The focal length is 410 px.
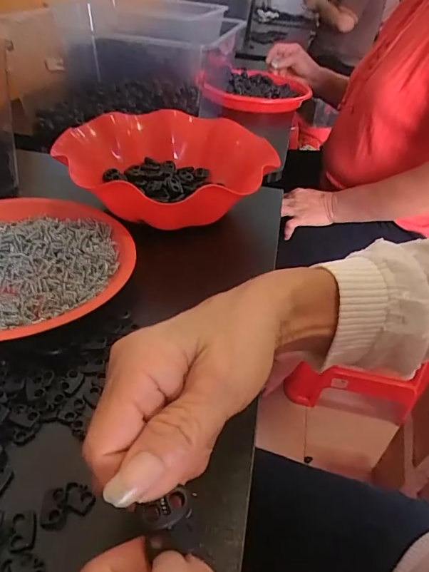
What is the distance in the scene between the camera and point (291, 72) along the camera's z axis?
102.4 centimetres

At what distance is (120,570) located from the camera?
0.139 m

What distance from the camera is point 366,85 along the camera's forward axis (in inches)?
31.62

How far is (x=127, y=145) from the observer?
53.6 centimetres

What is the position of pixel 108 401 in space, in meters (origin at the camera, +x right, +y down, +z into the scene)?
(-0.042, 0.046, 0.165)

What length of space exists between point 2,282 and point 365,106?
2.350 ft

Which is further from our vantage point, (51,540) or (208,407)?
(51,540)

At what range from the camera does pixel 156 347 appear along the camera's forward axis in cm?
17.3

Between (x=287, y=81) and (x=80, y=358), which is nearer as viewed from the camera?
(x=80, y=358)

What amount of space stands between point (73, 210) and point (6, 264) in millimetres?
88

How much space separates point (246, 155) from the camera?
0.469m

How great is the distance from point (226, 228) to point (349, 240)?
353 millimetres

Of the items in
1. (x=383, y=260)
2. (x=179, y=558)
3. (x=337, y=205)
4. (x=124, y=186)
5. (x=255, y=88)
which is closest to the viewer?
(x=179, y=558)

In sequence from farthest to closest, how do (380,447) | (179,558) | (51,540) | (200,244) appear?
(380,447) → (200,244) → (51,540) → (179,558)

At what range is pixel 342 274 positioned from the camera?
270mm

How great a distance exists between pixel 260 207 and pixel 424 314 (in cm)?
31.3

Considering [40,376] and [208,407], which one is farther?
[40,376]

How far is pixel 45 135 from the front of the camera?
0.625 meters

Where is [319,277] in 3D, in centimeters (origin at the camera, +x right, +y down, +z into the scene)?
(6.2, -0.5, 24.1)

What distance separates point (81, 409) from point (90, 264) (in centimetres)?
13.5

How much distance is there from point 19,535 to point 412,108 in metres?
0.802

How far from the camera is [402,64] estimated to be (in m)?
0.730

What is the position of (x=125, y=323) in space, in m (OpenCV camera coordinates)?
(-0.069, 0.029, 0.318)
